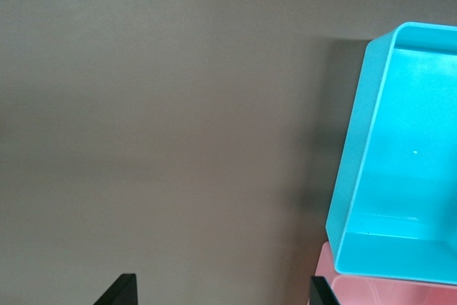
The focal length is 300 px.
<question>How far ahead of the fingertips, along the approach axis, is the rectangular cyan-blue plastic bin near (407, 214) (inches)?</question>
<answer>Roughly 13 in ahead of the tips.</answer>
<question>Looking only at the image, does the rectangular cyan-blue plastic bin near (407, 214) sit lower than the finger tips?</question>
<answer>No.</answer>
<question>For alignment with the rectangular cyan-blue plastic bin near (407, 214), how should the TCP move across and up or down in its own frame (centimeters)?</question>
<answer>You'd move 29 cm right and 4 cm down.</answer>
